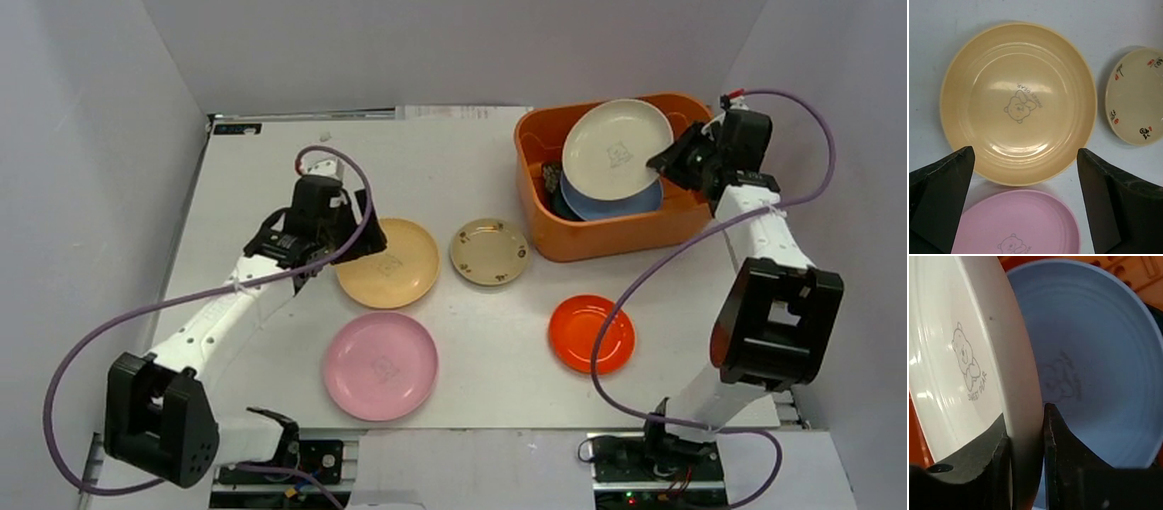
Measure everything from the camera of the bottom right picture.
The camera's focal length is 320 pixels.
distance between the cream plate seen at (x=949, y=340) and point (x=1065, y=331): 84 millimeters.
the cream plate seen at (x=949, y=340) depth from viewpoint: 216 millimeters.
point (x=1055, y=398) z distance from camera: 243 millimeters.
